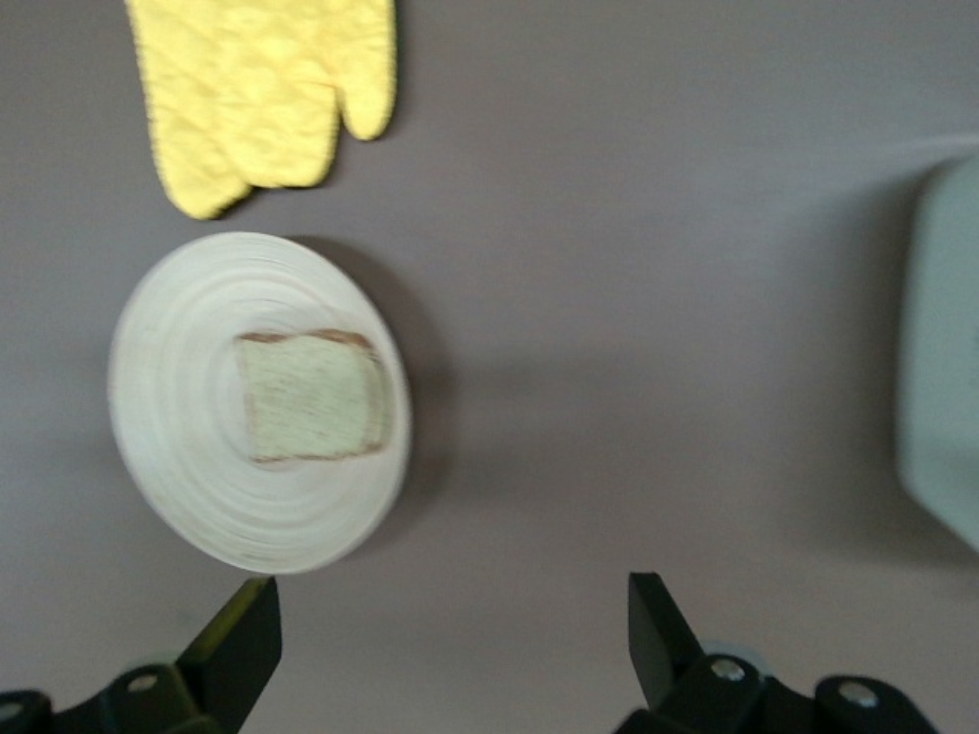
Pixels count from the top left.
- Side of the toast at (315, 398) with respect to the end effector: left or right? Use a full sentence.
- For alignment with the toast at (315, 398), the direction of travel is left.
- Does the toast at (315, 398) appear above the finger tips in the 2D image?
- Yes.
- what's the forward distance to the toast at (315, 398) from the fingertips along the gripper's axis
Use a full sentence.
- The axial distance from the jaws to the toast at (315, 398) is 35.3 cm.
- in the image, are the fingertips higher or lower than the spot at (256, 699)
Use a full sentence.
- In the image, the fingertips appear higher than the spot at (256, 699).
